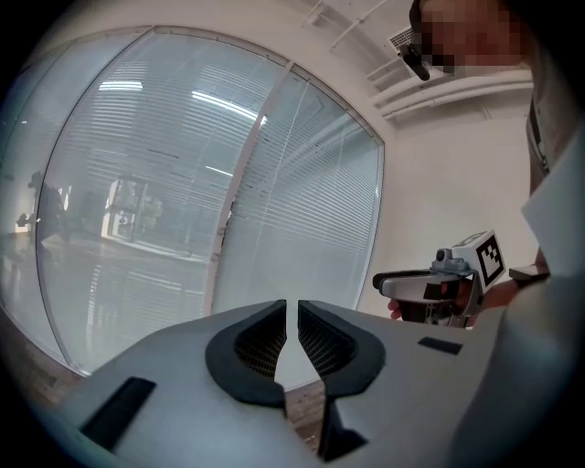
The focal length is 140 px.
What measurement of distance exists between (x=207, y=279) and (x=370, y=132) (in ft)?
5.481

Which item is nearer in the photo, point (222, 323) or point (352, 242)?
point (222, 323)

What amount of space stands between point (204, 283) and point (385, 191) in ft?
4.953

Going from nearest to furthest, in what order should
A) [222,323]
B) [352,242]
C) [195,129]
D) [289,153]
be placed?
[222,323], [195,129], [289,153], [352,242]

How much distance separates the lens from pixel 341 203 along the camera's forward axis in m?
0.875

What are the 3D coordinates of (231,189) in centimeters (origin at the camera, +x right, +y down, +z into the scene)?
(-26.1, -18.8, 53.9)

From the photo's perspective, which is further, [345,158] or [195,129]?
[345,158]

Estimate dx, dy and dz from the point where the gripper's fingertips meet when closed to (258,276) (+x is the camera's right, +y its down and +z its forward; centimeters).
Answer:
(-17.9, 15.2, 53.0)

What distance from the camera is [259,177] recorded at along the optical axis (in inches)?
23.89

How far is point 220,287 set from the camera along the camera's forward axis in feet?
1.808

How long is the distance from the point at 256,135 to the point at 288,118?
244 mm

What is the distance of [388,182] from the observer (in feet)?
3.774

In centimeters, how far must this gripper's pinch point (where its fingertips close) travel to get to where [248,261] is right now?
55.2

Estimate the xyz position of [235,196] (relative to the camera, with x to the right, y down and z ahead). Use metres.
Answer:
(-0.250, -0.164, 0.557)

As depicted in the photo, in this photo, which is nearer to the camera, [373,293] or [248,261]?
[248,261]

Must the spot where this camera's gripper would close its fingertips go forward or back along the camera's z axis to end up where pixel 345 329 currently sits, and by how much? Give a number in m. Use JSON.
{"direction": "back", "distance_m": 0.047}

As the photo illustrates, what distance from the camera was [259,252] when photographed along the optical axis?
0.635 metres

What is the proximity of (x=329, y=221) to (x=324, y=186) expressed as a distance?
0.215 meters

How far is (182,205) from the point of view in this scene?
45.3 centimetres

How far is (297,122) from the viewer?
67.1 centimetres

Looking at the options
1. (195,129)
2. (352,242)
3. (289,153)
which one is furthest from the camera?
(352,242)

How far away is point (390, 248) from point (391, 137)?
4.220 feet

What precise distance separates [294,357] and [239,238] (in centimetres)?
93.0

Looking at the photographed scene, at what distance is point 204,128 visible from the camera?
45.3 cm

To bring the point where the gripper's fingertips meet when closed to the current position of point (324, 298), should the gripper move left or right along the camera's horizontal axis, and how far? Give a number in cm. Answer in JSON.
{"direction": "right", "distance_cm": 19.6}

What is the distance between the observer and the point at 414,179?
1.086m

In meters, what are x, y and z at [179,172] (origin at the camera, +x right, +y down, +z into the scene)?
(-0.456, -0.248, 0.433)
